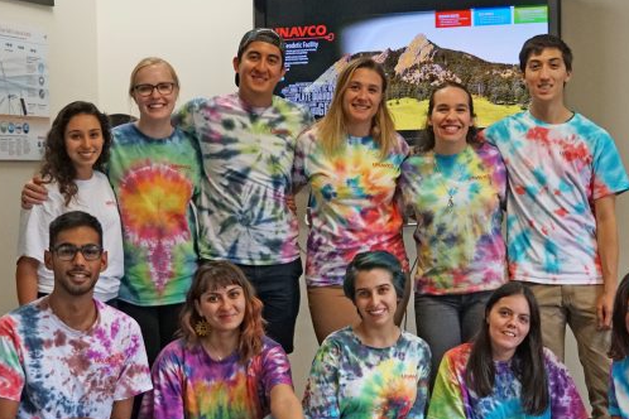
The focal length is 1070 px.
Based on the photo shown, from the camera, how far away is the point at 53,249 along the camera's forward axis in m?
2.86

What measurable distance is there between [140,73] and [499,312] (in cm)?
134

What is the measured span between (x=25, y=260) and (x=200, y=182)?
0.61 metres

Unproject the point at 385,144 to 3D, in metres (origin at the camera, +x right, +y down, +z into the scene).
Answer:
(0.23, -0.21, 3.41)

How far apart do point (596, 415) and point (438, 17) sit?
182 centimetres

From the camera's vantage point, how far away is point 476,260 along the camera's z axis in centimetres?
338

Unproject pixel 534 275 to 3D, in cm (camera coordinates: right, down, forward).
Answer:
(73, 22, 352)

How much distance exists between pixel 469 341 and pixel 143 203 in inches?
44.3

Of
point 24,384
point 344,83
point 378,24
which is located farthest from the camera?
point 378,24

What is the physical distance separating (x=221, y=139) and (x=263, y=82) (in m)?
0.23

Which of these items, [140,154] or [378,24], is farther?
[378,24]

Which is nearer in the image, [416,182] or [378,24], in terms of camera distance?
[416,182]

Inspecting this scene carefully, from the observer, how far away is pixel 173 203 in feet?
11.4

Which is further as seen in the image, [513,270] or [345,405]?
[513,270]

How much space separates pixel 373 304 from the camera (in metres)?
2.91

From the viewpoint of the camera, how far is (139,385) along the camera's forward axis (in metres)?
2.95

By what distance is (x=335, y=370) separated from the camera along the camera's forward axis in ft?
9.74

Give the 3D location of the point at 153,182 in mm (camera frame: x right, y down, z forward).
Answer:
(-514, -86, 3460)

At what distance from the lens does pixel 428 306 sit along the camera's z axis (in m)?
3.43

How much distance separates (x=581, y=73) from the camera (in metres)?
4.49

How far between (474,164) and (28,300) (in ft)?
4.73

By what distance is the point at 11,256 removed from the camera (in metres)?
4.58

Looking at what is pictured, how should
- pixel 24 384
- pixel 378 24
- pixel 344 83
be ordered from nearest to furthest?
pixel 24 384 < pixel 344 83 < pixel 378 24
